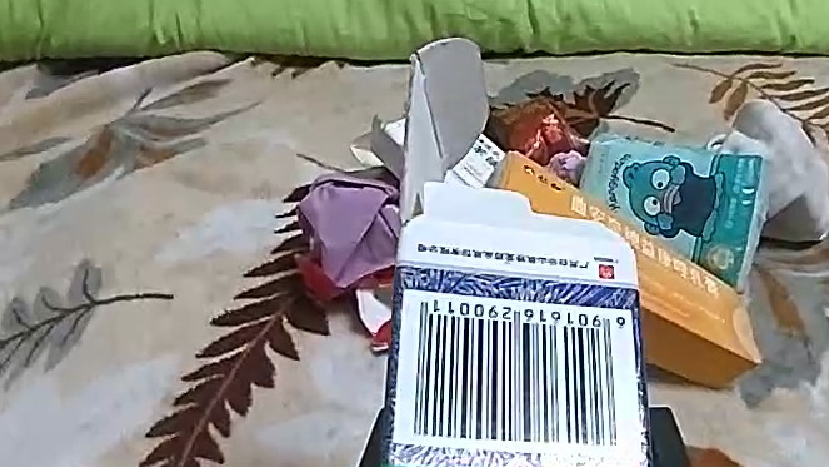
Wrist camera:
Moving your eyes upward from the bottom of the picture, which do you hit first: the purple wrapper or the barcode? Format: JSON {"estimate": "the barcode"}
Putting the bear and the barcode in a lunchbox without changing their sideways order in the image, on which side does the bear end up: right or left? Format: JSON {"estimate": "right"}
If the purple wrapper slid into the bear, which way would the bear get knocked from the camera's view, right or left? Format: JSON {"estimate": "right"}
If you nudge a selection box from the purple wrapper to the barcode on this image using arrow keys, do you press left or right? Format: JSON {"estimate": "right"}
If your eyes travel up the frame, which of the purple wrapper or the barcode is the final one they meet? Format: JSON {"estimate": "the purple wrapper"}
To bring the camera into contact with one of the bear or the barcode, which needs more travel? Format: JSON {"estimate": "the bear"}
